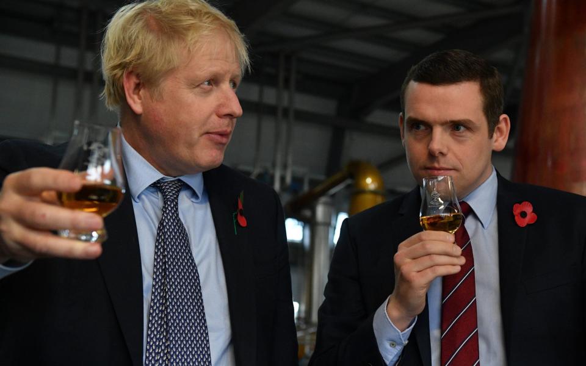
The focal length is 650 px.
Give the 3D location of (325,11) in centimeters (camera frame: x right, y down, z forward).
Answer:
(41, -214, 815)

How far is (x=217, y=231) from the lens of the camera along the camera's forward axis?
2121mm

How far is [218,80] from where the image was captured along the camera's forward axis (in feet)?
6.77

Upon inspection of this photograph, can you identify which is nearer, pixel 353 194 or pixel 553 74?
pixel 553 74

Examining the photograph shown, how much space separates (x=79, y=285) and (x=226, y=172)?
0.72m

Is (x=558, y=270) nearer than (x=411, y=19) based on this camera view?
Yes

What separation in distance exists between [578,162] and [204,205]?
6.43ft

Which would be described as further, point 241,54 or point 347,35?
point 347,35

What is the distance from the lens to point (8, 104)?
8.51 metres

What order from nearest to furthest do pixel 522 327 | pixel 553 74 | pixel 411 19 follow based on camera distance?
pixel 522 327 < pixel 553 74 < pixel 411 19

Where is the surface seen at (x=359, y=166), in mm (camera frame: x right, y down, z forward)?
(883, -216, 8695)

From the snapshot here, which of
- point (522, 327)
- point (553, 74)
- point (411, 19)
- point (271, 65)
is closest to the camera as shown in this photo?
point (522, 327)

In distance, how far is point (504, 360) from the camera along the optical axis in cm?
194

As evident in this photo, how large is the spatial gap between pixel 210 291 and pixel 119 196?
86cm

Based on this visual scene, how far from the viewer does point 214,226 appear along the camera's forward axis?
2150mm

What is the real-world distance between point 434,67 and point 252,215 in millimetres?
796

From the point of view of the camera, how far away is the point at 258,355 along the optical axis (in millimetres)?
2035

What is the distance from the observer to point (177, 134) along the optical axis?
79.7 inches

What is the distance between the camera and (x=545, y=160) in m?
3.28

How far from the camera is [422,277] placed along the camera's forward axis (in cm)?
176

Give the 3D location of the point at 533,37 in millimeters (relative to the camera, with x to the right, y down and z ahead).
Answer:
(1312, -793, 3555)

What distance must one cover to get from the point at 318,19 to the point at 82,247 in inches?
302

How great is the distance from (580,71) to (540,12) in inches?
16.8
